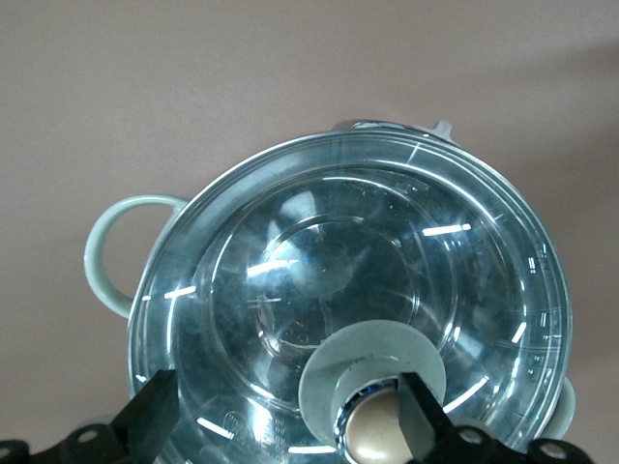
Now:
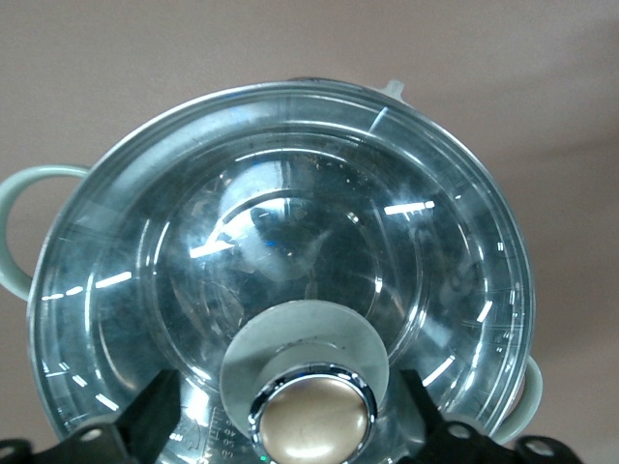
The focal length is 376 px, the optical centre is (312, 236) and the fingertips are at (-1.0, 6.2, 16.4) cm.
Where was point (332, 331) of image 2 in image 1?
[398, 347]
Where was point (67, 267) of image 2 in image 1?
[158, 286]
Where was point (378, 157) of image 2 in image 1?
[419, 185]
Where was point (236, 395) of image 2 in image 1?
[313, 403]
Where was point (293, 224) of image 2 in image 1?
[335, 246]
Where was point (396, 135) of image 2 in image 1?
[441, 169]
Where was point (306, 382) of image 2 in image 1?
[387, 392]
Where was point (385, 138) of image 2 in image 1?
[431, 172]
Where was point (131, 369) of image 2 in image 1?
[196, 381]
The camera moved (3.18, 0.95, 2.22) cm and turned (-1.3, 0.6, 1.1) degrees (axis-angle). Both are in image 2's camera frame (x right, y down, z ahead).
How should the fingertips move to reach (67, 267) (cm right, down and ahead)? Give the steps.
Match in image 1: (158, 286)
Lens distortion: small
Without the rotation = (158, 286) rotated by (1.3, -0.6, -1.1) degrees = (155, 281)
Parallax in x = 155 - 67 = 88 px
Pixels from centre = 155 - 312 = -157 px
Depth = (focal length × move right - pixels from centre × move ahead) / parallax = (376 × 3.18 - (-157) × 2.22) / 88 = (1195.68 - (-348.54)) / 88 = 1544.22 / 88 = 17.5 cm
Right of the camera = (x - centre x) × depth / focal length = (67 - 312) × 17.5 / 376 = -11.4 cm
Down from the camera = (y - centre y) × depth / focal length = (267 - 236) × 17.5 / 376 = 1.4 cm
From the fingertips = (right, down, depth) - fingertips = (-11.4, 1.4, 17.5) - (-1.0, 6.2, 16.4) = (-10.4, -4.8, 1.1) cm
If I closed now, would that point be between the fingertips? no
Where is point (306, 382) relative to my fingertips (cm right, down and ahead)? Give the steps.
Match in image 1: (387, 392)
Lens distortion: small
Without the rotation = (387, 392) rotated by (1.3, -0.6, -1.1) degrees = (385, 380)
Parallax in x = 385 - 306 = 79 px
Pixels from centre = 385 - 312 = 73 px
Depth = (focal length × move right - pixels from centre × move ahead) / parallax = (376 × 3.18 - 73 × 2.22) / 79 = (1195.68 - 162.06) / 79 = 1033.62 / 79 = 13.1 cm
Right of the camera = (x - centre x) × depth / focal length = (306 - 312) × 13.1 / 376 = -0.2 cm
Down from the camera = (y - centre y) × depth / focal length = (382 - 236) × 13.1 / 376 = 5.1 cm
From the fingertips = (right, down, depth) - fingertips = (-0.2, 5.1, 13.1) - (-1.0, 6.2, 16.4) = (0.8, -1.1, -3.3) cm
If I closed now, would that point be between the fingertips? maybe
